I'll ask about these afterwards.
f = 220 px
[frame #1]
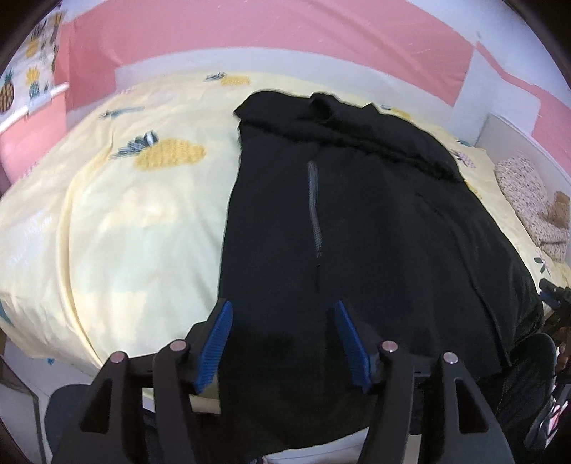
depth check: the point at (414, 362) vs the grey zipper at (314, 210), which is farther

grey zipper at (314, 210)

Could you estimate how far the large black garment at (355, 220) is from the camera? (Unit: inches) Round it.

8

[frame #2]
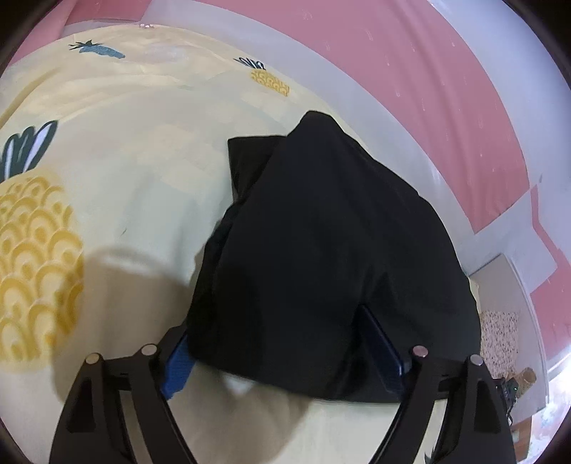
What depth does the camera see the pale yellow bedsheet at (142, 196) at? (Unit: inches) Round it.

5

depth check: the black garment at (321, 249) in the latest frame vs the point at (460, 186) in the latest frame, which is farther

point at (460, 186) in the latest frame

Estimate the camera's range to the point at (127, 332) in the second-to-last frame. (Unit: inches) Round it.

5

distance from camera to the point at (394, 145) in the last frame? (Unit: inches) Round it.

24

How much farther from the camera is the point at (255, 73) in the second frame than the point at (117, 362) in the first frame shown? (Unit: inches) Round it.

14

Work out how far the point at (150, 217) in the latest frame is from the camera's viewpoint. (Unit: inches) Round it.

5

